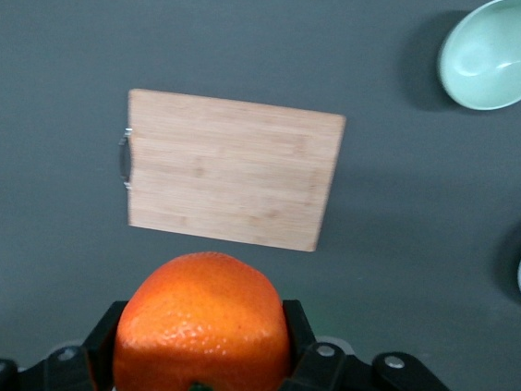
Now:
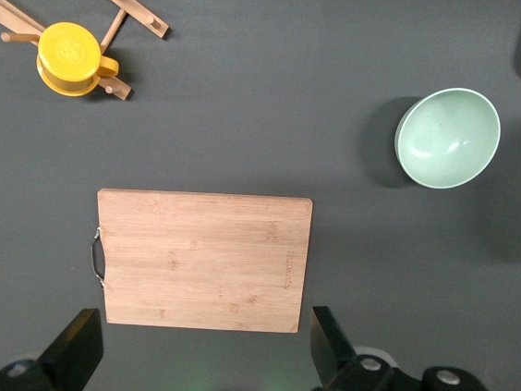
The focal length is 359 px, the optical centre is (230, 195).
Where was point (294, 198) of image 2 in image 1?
[326, 113]
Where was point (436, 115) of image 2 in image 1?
[488, 32]
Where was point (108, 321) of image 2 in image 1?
[131, 224]
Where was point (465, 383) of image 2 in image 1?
on the gripper
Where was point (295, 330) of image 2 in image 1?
[311, 249]
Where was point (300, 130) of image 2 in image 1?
[341, 40]
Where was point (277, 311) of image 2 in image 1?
[296, 229]
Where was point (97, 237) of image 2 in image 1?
[125, 138]
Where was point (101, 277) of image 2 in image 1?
[126, 180]
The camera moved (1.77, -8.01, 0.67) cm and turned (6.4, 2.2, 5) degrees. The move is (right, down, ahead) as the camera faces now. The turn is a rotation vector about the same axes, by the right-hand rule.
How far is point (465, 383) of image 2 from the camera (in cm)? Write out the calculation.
In image 1: it moves with the camera, so can't triangulate
Depth ≈ 9.3 cm
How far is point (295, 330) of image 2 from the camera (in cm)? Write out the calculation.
In image 1: (311, 249)
Lens distortion: small
Without the rotation = (311, 249) rotated by (-6.4, -2.2, -5) degrees = (304, 283)
Shift in y = 283 - 330 = -47 px
Pixels from centre = 283 - 195 = 88 px
Depth = (focal length × move down - pixels from centre × move ahead) / shift = (359 × (-8.01) - 88 × 0.67) / (-47) = (-2875.59 - 58.96) / (-47) = -2934.55 / (-47) = 62.4 cm
